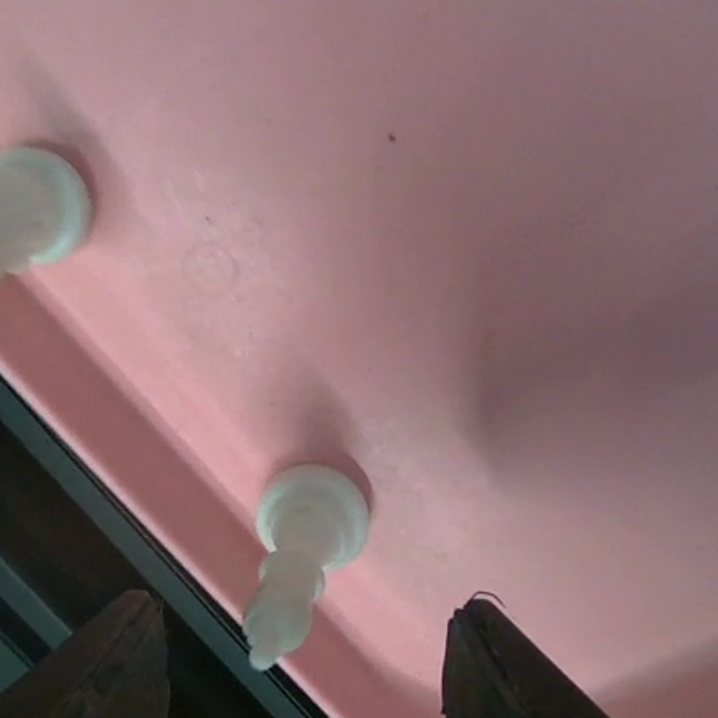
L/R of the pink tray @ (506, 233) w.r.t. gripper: right
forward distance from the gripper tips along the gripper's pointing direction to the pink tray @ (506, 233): 0.029 meters
